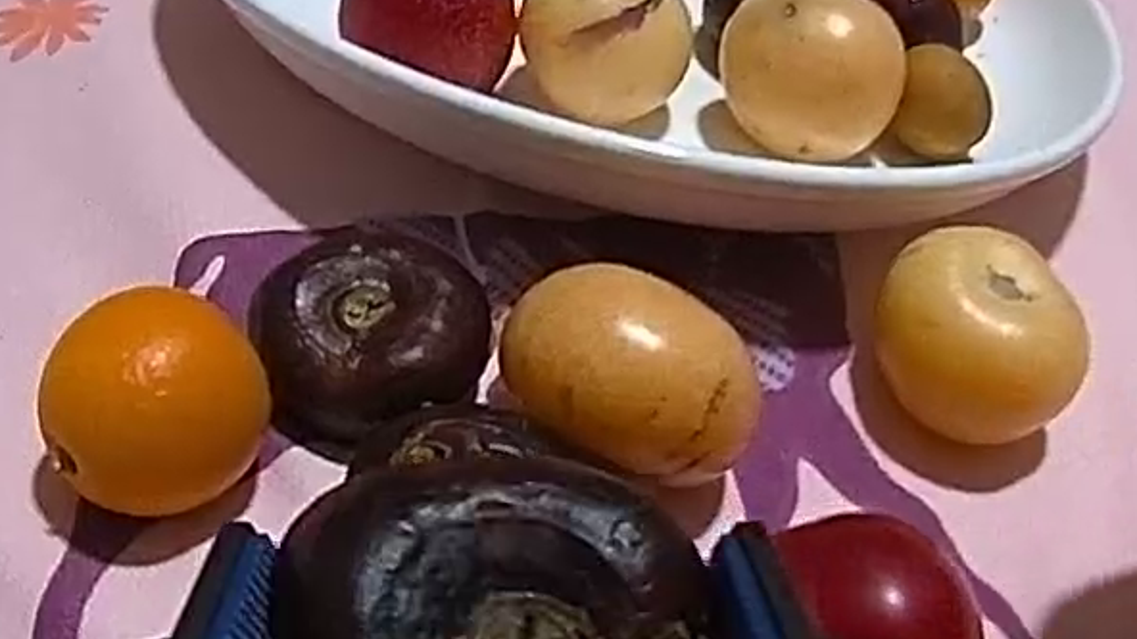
I'm curious, is the yellow fruit @ (146, 390) narrower than 8cm? True or false?
Answer: True.
In the picture, would the dark fruit @ (488, 632) be moved right or left to get to the yellow fruit @ (146, 390)?
Answer: Left.
With the yellow fruit @ (146, 390) as the reference, is the dark fruit @ (488, 632) down or up on screen?
Answer: Down.
Looking at the dark fruit @ (488, 632), would the yellow fruit @ (146, 390) have to come closer to the camera or go farther from it to end up there?
Answer: Closer.
